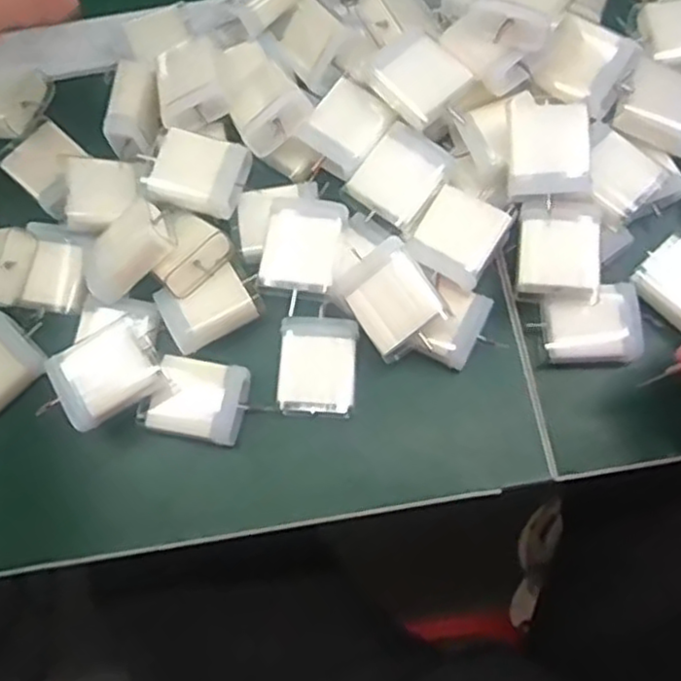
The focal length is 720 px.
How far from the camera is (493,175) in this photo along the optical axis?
15.19 inches

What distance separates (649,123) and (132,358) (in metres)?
0.306

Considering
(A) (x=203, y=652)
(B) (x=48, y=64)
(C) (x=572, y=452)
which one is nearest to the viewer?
(C) (x=572, y=452)

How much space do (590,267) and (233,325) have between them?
18.8cm

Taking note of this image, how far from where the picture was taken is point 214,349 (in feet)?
1.270

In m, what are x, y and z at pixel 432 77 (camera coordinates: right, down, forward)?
(0.049, -0.141, 0.385)

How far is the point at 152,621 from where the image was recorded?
0.532 metres

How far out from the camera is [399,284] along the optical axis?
36.3 centimetres

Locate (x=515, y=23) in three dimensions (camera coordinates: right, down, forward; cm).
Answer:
(8.9, -16.1, 36.6)

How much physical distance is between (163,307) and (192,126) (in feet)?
0.344

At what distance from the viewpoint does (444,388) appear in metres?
0.389

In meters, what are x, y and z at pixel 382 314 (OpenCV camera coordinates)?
(0.022, -0.013, 0.367)

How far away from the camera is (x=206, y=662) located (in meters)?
0.525

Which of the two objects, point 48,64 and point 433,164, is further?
point 48,64

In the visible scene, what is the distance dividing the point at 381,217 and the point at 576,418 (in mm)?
152

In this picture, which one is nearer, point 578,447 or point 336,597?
point 578,447

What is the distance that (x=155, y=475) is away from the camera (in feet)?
1.293

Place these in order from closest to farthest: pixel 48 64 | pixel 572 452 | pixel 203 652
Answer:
pixel 572 452
pixel 48 64
pixel 203 652

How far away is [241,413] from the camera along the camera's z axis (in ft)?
1.250

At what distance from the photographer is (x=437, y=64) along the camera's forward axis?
388mm

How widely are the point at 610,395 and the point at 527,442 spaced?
61 millimetres

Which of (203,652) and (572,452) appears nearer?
(572,452)

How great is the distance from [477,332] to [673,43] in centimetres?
20.3
